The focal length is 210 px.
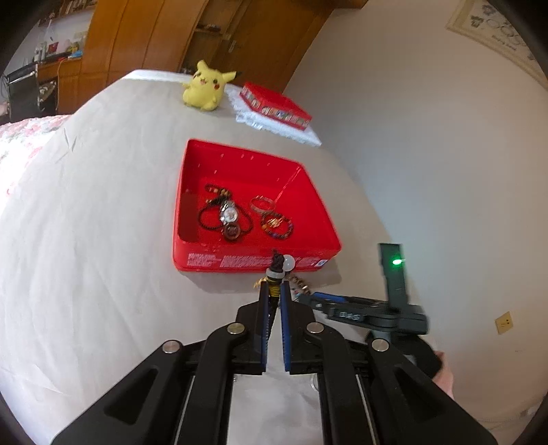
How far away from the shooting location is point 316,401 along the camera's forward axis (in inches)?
8.46

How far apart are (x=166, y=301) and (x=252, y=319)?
0.616 ft

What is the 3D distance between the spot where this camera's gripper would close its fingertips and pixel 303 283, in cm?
20.8

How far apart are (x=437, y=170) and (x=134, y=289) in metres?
1.266

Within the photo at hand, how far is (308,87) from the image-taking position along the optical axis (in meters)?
1.847

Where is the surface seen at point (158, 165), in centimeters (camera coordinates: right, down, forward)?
(-22.3, -13.0, 34.7)

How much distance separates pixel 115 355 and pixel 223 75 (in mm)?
715

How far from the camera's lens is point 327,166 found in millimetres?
697

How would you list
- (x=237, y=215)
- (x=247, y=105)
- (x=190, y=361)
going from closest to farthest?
(x=190, y=361), (x=237, y=215), (x=247, y=105)

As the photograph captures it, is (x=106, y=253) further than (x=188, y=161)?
No

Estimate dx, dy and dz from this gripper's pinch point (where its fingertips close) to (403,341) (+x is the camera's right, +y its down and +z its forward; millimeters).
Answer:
(141, 84, 45)

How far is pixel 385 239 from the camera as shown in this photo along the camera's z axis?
0.569m

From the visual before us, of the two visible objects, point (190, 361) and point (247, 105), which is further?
point (247, 105)

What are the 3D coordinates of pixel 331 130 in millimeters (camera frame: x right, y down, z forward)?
(476, -857, 1560)

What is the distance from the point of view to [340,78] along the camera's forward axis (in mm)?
1424

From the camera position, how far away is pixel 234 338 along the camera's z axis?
0.072 meters

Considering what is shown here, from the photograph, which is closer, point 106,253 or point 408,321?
point 408,321

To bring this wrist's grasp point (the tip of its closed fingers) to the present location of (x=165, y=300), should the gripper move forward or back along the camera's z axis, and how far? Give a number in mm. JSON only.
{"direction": "forward", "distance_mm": 93}

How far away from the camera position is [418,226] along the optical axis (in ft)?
3.095

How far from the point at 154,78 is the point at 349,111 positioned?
1.362 m

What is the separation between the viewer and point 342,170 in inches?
29.06

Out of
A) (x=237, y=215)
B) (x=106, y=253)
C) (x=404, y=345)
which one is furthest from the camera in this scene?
(x=237, y=215)

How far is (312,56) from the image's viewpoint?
1.769 m

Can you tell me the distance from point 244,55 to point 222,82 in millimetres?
2093

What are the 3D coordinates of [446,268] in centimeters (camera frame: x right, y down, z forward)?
(85.9, 17.9, 77.5)

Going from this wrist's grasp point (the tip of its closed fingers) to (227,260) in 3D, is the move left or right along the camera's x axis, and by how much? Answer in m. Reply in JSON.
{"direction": "left", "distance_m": 0.059}

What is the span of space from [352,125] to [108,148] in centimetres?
153.9
